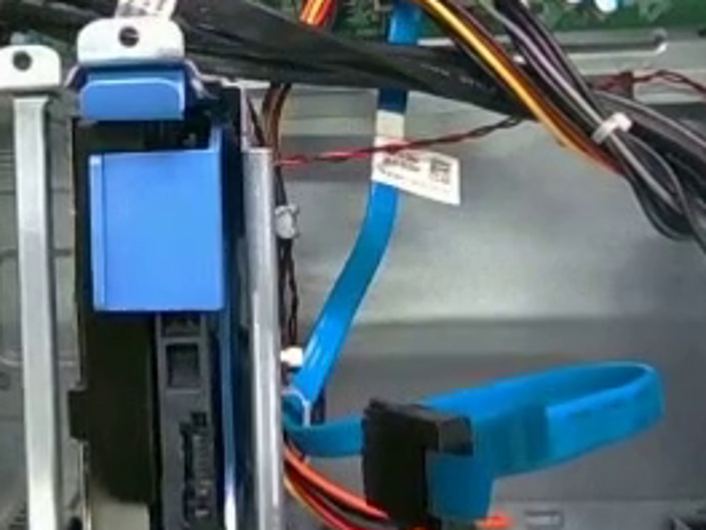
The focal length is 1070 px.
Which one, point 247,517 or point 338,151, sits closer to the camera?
point 247,517

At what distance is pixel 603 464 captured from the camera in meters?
0.35

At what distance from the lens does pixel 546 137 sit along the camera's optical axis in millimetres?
337

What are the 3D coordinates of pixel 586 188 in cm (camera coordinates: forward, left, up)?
(34.0, -6.9, 2.4)

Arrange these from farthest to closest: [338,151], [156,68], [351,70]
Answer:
[338,151] > [351,70] > [156,68]

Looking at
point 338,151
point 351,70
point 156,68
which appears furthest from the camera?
point 338,151

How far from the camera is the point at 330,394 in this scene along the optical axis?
1.111 ft

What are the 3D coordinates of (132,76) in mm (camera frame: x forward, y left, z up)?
(170, 36, 31)

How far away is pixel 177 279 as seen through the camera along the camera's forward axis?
0.568ft

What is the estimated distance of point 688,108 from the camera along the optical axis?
33.1cm

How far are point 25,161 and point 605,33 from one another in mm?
202

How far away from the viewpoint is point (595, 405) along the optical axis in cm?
20.7

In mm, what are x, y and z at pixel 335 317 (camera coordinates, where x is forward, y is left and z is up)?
(266, 5, -13)

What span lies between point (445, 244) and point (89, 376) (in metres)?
0.18

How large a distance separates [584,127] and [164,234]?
0.12 m

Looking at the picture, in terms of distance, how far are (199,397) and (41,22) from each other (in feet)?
0.40

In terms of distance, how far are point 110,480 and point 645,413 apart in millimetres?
95

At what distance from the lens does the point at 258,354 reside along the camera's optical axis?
7.33 inches

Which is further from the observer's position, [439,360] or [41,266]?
[439,360]

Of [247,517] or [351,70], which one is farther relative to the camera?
[351,70]

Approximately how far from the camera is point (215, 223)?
17.3cm

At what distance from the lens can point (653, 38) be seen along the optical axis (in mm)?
325

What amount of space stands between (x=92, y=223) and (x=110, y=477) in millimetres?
44
